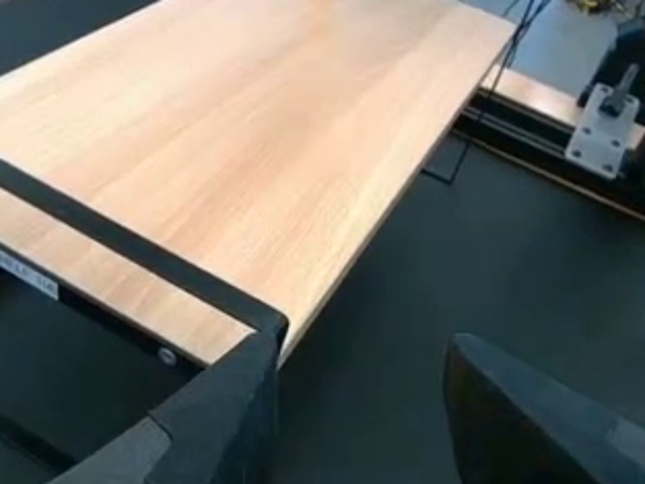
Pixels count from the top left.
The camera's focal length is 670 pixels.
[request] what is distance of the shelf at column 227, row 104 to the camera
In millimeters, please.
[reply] 347 millimeters
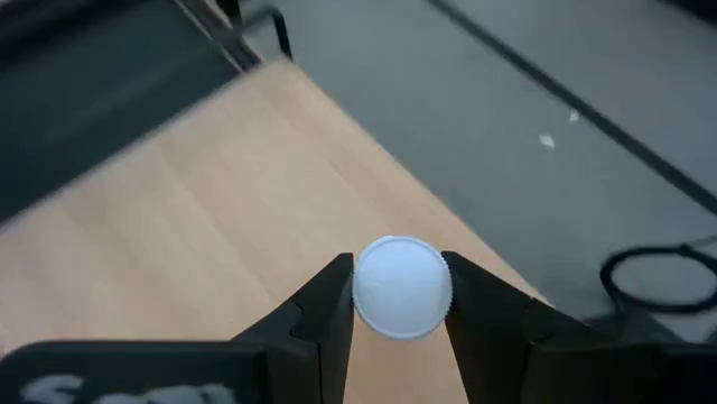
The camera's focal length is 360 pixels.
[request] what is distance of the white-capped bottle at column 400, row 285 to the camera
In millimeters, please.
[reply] 92 millimeters
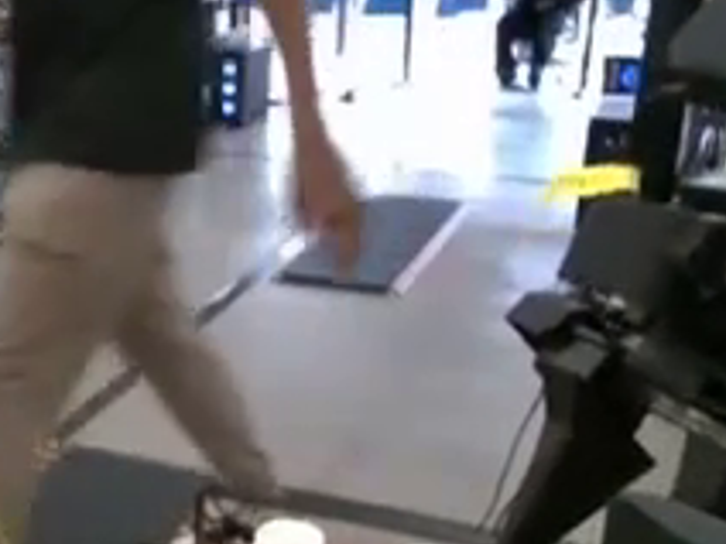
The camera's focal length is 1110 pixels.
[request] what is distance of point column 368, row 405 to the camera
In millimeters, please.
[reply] 3118 millimeters
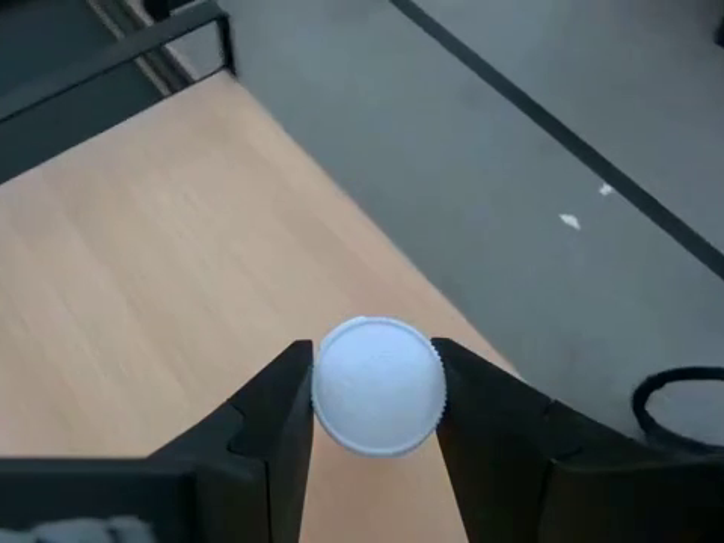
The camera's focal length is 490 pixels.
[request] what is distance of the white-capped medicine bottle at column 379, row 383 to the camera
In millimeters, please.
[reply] 92 millimeters
